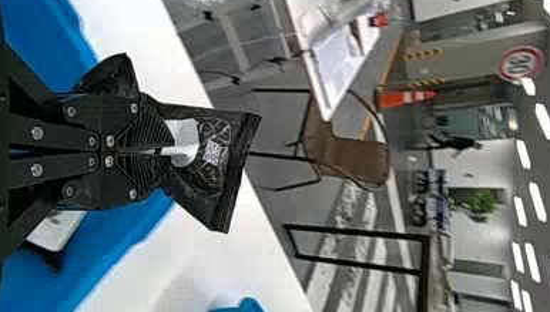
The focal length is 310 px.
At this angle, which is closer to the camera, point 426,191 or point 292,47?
point 292,47

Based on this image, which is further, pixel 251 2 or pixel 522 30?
pixel 522 30

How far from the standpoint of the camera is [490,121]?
8.33 meters

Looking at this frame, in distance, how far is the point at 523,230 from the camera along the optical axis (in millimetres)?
7713

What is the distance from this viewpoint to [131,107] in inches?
5.96

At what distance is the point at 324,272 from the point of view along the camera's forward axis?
2817mm

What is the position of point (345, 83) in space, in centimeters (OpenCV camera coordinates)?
(30.1, -31.2, 132.2)

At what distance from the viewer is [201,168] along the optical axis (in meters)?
0.23

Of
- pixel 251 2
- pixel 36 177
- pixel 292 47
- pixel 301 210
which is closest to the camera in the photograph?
pixel 36 177

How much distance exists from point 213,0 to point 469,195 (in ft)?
28.97

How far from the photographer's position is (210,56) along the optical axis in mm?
1663

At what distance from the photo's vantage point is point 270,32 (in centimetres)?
220.1

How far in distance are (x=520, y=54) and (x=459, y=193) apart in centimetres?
542.6

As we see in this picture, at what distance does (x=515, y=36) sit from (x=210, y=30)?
7.49 meters

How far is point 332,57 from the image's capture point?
117.9cm

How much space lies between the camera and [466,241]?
8.20 m

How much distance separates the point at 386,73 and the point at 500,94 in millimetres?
4390

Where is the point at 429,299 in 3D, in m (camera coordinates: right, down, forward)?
(0.700, 0.654, 1.413)

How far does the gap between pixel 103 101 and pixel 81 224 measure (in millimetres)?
266

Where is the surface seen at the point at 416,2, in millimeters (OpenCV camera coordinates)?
(4035, -4398, 8744)

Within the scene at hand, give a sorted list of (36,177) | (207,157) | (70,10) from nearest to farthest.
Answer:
(36,177) → (207,157) → (70,10)

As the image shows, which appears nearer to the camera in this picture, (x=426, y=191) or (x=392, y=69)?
(x=392, y=69)

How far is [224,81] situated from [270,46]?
1000 millimetres
